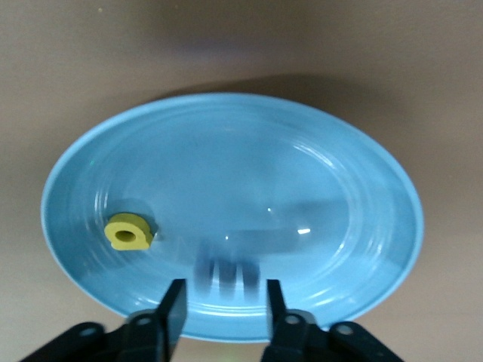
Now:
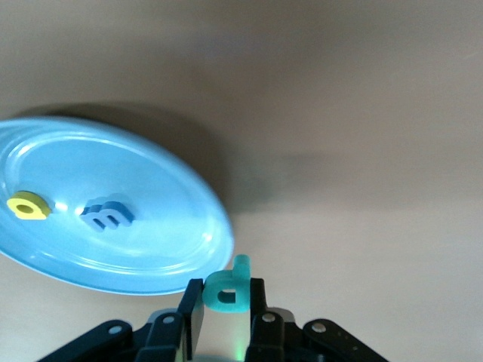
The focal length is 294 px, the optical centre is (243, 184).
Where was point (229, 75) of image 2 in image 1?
out of view
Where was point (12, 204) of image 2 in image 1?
[110, 231]
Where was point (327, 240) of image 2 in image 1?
out of view
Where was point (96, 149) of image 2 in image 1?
[246, 146]
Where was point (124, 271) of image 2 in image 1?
[233, 311]
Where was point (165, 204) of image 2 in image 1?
[315, 218]
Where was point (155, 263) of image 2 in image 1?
hidden
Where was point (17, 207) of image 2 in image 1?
[116, 234]
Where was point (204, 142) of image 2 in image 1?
[397, 126]
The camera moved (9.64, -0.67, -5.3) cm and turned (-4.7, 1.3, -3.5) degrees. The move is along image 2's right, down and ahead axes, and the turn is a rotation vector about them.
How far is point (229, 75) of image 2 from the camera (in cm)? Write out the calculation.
Same point in image 1: out of view, so can't triangulate
Depth by eye ≈ 15.8 cm
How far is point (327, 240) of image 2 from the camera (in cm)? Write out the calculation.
Same point in image 1: out of view, so can't triangulate
Depth by eye ≈ 25.8 cm
